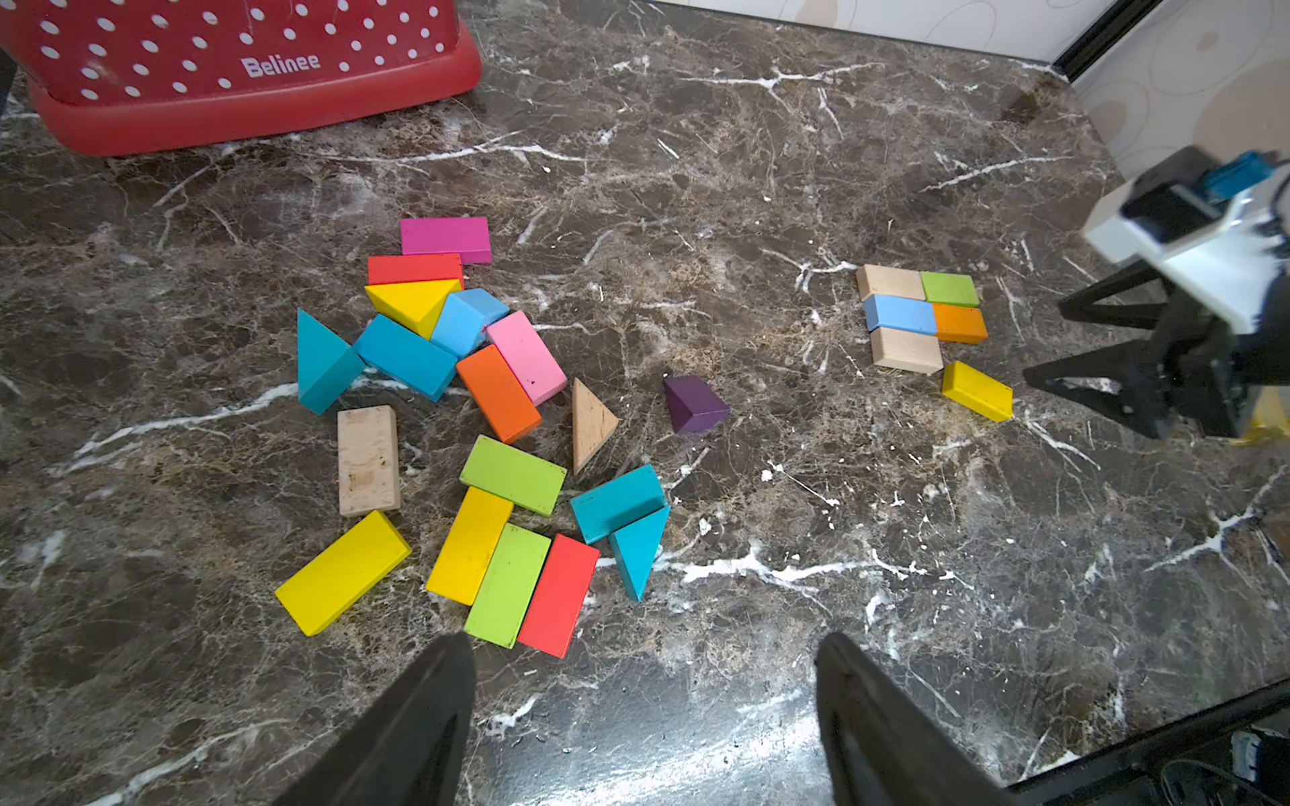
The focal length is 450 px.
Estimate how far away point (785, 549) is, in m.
0.327
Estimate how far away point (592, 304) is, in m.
0.354
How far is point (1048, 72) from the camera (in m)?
0.631
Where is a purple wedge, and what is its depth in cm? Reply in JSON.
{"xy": [691, 405], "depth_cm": 31.0}
